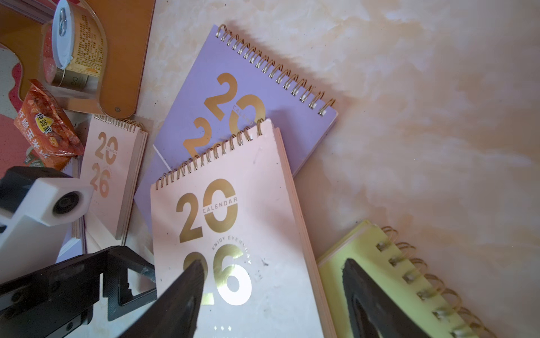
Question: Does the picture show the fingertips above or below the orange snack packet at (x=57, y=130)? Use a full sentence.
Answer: In the picture, the fingertips are below the orange snack packet at (x=57, y=130).

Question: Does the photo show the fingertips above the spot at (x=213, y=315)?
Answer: Yes.

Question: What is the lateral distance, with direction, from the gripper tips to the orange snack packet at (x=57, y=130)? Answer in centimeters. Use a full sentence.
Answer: The arm's lateral step to align the jaws with the orange snack packet at (x=57, y=130) is 36.6 cm left.

